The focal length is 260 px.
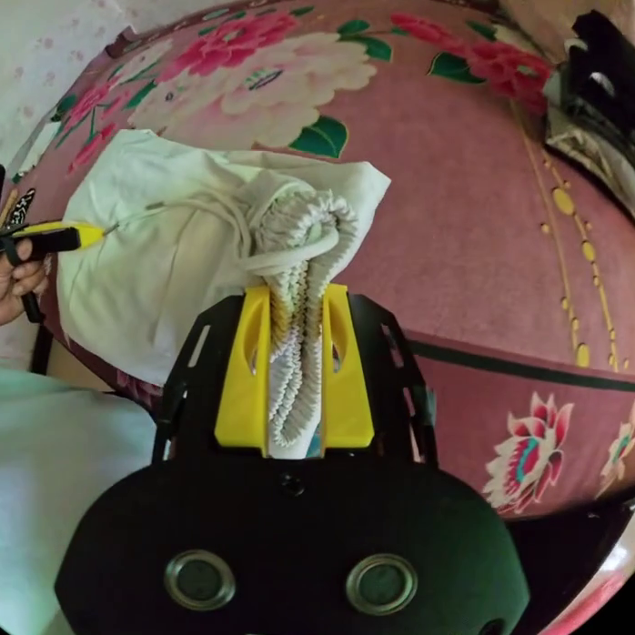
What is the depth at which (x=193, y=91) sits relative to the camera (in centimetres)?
56.2

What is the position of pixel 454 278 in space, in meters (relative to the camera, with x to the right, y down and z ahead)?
(0.211, -0.055, 0.360)

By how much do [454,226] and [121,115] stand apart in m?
1.248

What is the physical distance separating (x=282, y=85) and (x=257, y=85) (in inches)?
3.25

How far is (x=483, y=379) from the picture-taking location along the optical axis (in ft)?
1.093

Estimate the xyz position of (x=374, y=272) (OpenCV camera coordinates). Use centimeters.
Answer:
(8.7, -6.7, 37.7)

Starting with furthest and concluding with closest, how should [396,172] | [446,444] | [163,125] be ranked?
[163,125]
[396,172]
[446,444]

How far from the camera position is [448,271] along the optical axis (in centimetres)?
36.2

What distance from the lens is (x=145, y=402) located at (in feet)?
1.285

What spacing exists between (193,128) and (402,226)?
60.1 cm

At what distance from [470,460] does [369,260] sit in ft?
1.130

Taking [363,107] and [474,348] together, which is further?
[363,107]

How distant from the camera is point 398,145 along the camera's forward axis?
0.415m

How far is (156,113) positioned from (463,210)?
964 millimetres

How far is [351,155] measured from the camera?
16.61 inches

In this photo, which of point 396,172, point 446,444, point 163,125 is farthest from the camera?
point 163,125

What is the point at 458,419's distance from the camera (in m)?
0.330

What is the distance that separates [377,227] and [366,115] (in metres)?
0.293

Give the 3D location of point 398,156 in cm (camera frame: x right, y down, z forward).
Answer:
(16.1, -29.6, 40.9)

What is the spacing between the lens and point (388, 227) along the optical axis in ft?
1.266

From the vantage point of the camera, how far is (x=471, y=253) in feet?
1.189

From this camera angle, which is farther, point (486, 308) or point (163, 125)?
point (163, 125)
